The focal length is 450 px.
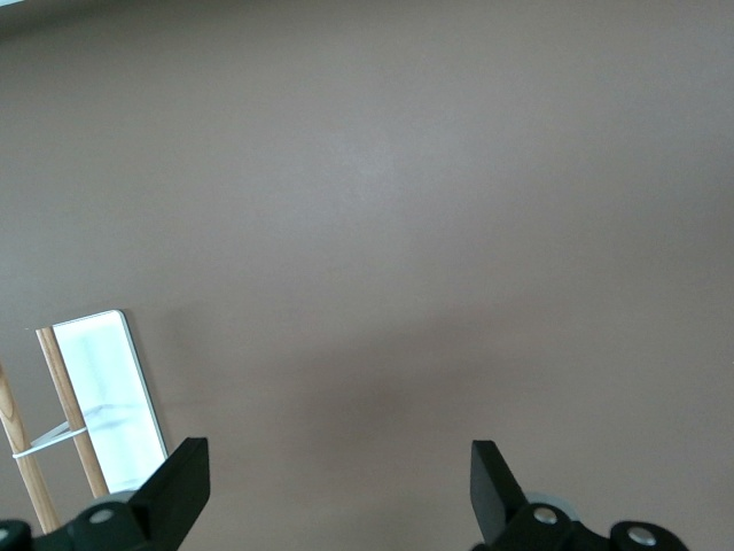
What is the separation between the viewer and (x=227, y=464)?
0.595 metres

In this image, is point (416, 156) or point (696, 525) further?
point (696, 525)

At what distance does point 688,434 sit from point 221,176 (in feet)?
2.238

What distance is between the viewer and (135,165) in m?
0.554

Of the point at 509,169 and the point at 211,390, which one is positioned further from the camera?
the point at 211,390

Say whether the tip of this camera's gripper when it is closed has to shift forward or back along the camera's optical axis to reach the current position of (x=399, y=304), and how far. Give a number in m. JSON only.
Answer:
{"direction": "forward", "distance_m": 0.399}

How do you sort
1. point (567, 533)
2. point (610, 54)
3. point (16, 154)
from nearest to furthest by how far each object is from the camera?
point (567, 533)
point (610, 54)
point (16, 154)

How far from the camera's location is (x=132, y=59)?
53.9cm

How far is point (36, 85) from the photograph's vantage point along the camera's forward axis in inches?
21.52

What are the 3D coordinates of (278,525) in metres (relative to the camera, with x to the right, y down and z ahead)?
(-0.126, 0.334, 0.603)

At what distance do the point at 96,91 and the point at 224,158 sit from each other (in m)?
0.178

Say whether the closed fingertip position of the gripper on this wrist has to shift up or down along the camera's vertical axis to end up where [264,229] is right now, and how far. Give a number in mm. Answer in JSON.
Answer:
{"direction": "up", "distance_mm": 127}

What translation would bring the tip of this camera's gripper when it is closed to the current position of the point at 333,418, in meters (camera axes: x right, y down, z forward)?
(-0.039, 0.119, 0.419)

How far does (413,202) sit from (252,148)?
209 millimetres

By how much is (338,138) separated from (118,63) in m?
0.286

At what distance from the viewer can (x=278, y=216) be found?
556mm

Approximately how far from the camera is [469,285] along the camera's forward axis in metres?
0.558

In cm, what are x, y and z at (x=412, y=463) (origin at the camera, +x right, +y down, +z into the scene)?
(5.5, 24.2, 58.7)

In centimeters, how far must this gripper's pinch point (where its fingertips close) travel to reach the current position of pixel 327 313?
40.6

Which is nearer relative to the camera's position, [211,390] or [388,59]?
[388,59]

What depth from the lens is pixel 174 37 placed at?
0.534 metres

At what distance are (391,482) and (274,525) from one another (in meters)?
0.172

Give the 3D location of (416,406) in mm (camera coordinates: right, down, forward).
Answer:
(60, 164, 578)

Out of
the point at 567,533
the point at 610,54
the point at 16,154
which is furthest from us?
the point at 16,154

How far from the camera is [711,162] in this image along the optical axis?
0.531m

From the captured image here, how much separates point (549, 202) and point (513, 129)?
10.0cm

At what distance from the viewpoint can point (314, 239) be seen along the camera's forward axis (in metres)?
0.557
